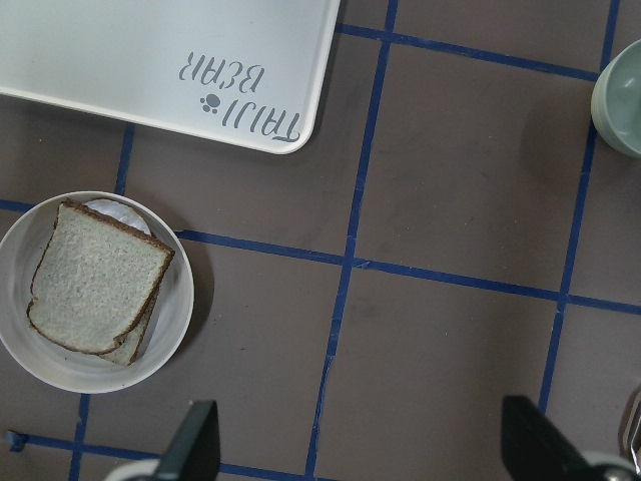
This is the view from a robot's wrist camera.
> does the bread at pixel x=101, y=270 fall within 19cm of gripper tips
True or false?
false
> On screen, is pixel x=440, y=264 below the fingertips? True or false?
false
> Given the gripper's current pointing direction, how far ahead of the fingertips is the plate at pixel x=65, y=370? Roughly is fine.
30cm
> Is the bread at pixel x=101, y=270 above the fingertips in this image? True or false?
true
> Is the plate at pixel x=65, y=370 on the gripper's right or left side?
left
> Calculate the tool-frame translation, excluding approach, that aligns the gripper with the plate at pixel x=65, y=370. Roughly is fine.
27cm left, 11cm down
